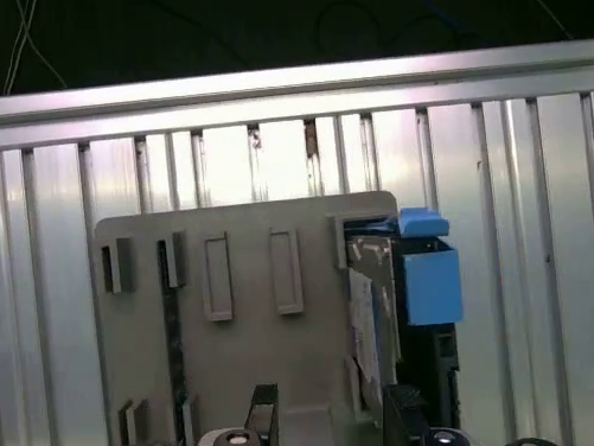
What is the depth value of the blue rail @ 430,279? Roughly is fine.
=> 0.17 m or so.
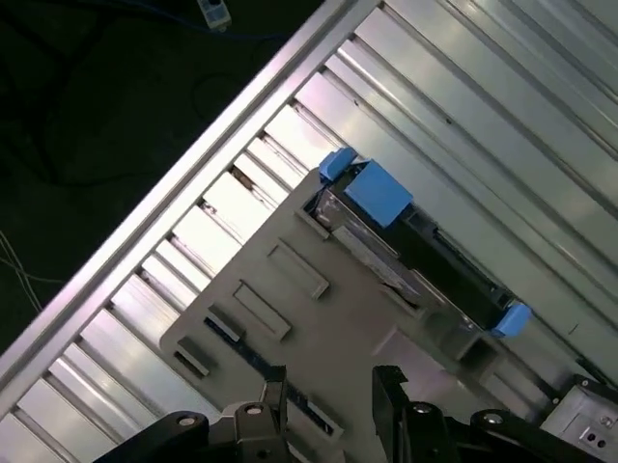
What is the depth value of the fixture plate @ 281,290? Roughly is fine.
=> 0.32 m or so.
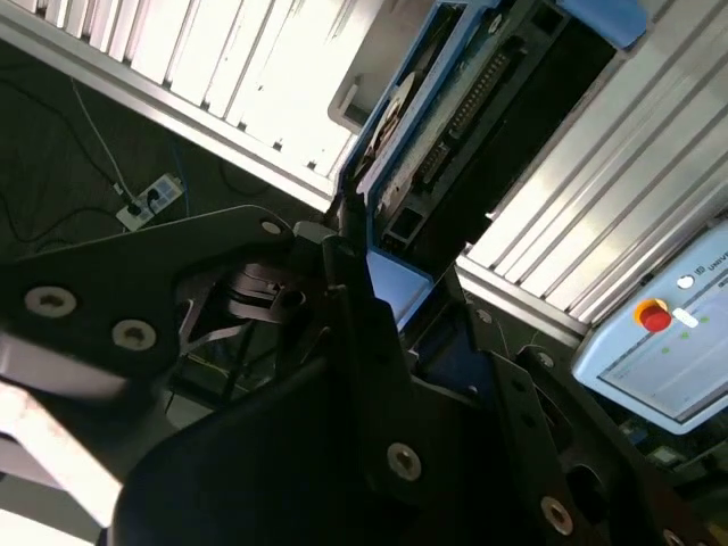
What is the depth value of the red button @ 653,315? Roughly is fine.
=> 0.50 m or so.
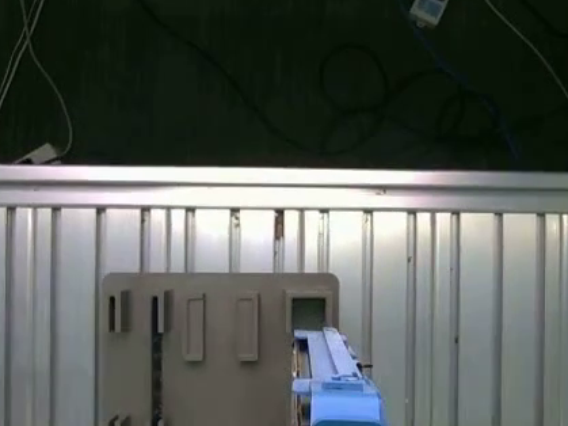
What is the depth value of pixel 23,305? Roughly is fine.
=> 0.48 m or so.
